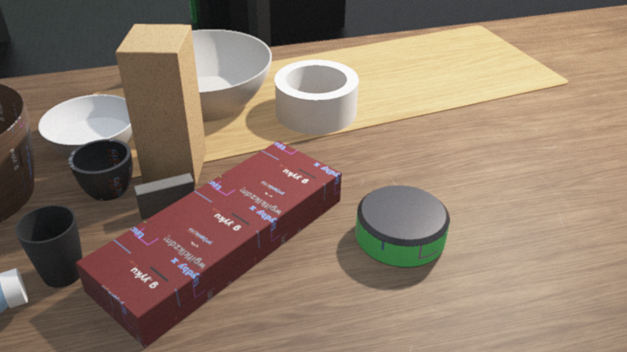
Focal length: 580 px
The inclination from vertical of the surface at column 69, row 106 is 14 deg.
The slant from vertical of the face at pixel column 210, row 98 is 15 deg.
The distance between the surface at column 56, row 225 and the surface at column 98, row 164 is 123 millimeters.
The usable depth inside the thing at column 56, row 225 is 53 millimeters.
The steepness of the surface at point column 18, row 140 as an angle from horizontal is 84 deg.
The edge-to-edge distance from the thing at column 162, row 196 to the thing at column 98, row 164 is 22 millimeters.
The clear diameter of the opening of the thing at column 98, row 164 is 55 millimeters.
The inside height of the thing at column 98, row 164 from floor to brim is 36 millimeters.
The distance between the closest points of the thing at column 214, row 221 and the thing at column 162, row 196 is 18 millimeters.
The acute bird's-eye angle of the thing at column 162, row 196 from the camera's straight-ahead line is 66 deg.
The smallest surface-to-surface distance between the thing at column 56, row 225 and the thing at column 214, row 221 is 13 millimeters.
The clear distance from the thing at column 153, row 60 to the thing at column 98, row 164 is 5 millimeters.
